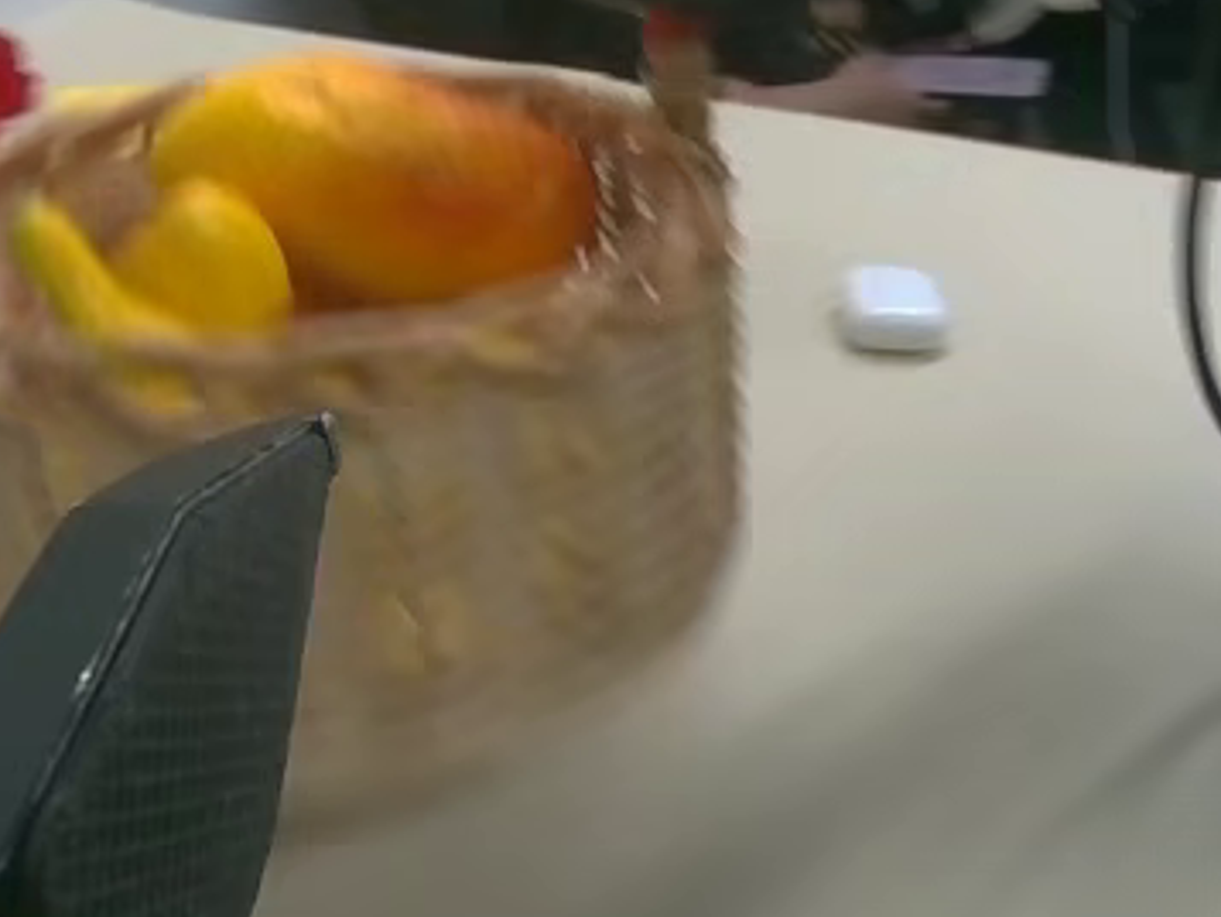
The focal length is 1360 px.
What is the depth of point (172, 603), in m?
0.070
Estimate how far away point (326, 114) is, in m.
0.308
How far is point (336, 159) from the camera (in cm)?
30.5
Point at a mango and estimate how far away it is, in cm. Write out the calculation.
Pixel: (412, 189)
Endpoints: (165, 120), (581, 247)
Apparent size = sqrt((581 - 165)^2 + (247 - 120)^2) = 435 px
Actual size ≈ 10.2 cm
Distance from the camera = focal length * actual size / apparent size = 1360 * 10.2 / 435 = 31.9 cm
